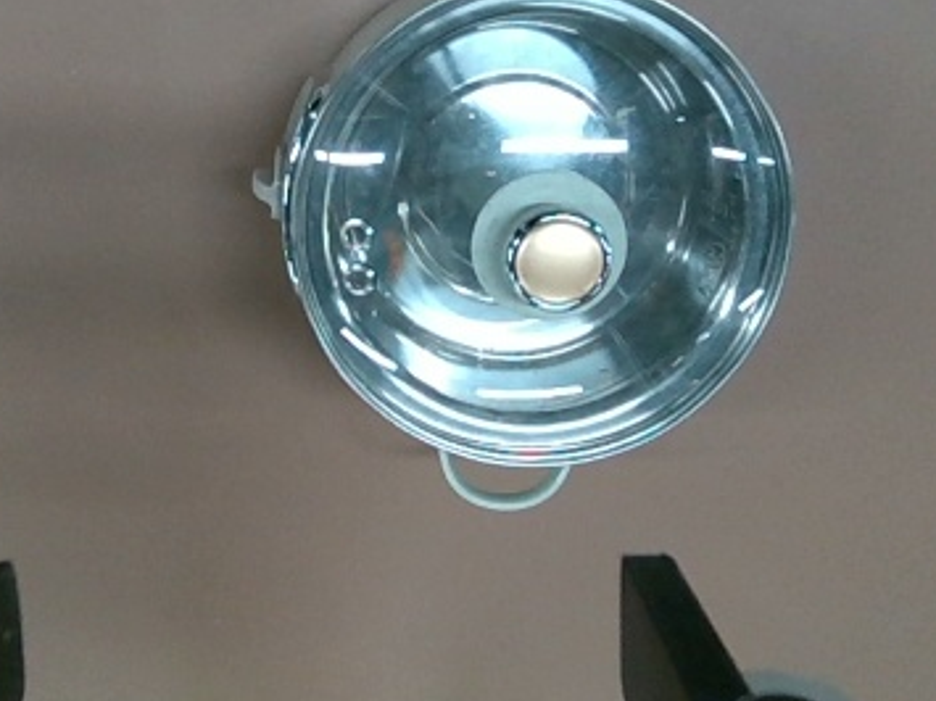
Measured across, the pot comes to 243 millimetres.
